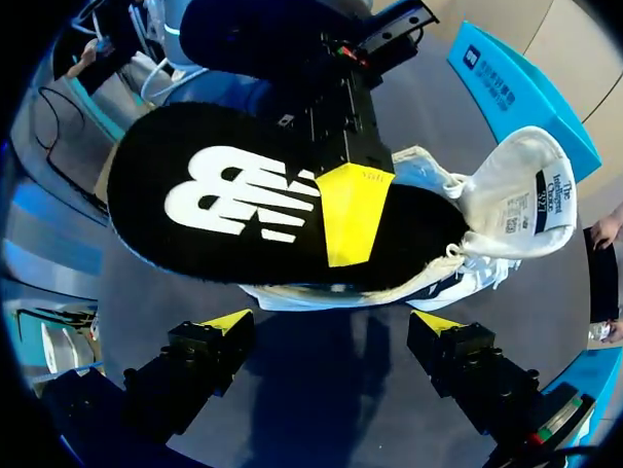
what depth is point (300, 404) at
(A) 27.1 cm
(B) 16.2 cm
B
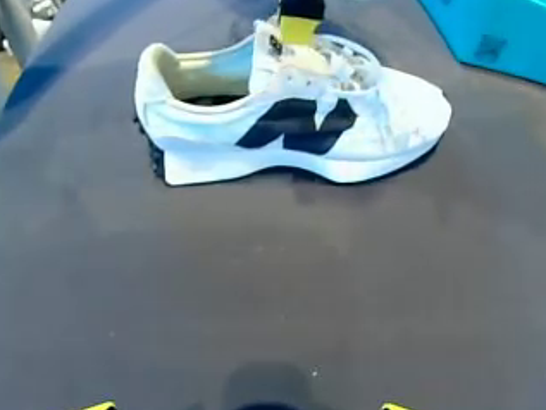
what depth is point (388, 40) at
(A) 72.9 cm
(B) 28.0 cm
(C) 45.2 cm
C
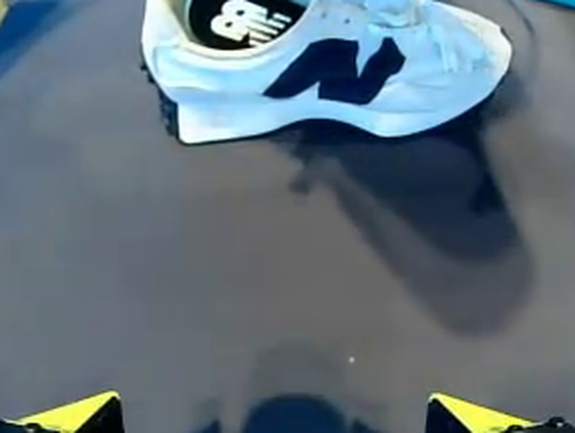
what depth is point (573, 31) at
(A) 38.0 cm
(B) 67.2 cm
A
